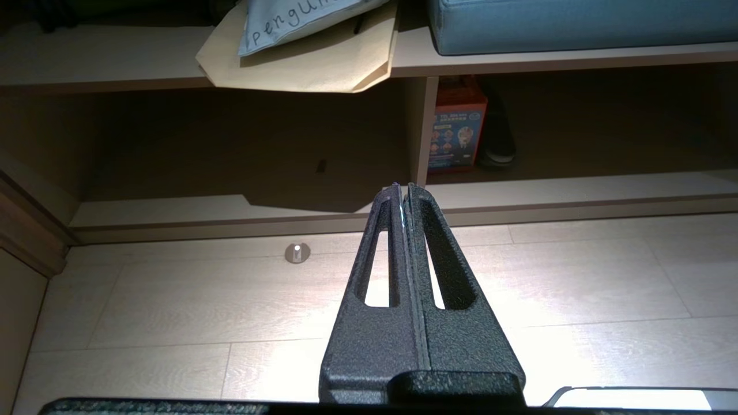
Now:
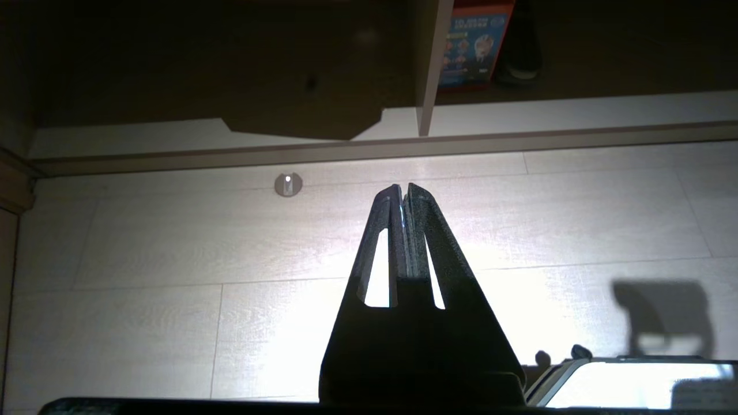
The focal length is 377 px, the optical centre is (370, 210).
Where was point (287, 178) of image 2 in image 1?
[296, 247]
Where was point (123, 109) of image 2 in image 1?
[157, 187]
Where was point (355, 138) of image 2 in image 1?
[358, 211]
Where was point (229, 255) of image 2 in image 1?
[239, 316]
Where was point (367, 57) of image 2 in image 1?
[369, 146]
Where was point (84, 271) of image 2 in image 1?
[100, 331]
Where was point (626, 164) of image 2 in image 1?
[601, 235]
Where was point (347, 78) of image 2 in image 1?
[352, 162]
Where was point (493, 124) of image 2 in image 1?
[478, 199]
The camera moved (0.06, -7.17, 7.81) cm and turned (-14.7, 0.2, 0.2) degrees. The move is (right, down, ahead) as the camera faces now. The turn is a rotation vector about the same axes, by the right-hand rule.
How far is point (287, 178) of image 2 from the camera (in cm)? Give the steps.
Same point in image 1: (296, 247)
Lens distortion: small
Corrected for the turn = (296, 247) rotated by (14.7, -0.2, -0.2) degrees = (294, 150)
Shift in y = 150 - 178 = -28 px
Pixels from centre = 150 - 210 = -60 px
Depth = (focal length × move down - pixels from centre × move ahead) / shift = (377 × (-7.17) - (-60) × 7.81) / (-28) = (-2703.09 - (-468.6)) / (-28) = -2234.49 / (-28) = 79.8 cm
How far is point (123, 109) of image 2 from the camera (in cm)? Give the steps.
Same point in image 1: (157, 187)
Lens distortion: small
Corrected for the turn = (157, 187) rotated by (14.7, -0.2, -0.2) degrees = (144, 87)
Shift in y = 87 - 109 = -22 px
Pixels from centre = 87 - 210 = -123 px
Depth = (focal length × move down - pixels from centre × move ahead) / shift = (377 × (-7.17) - (-123) × 7.81) / (-22) = (-2703.09 - (-960.63)) / (-22) = -1742.46 / (-22) = 79.2 cm
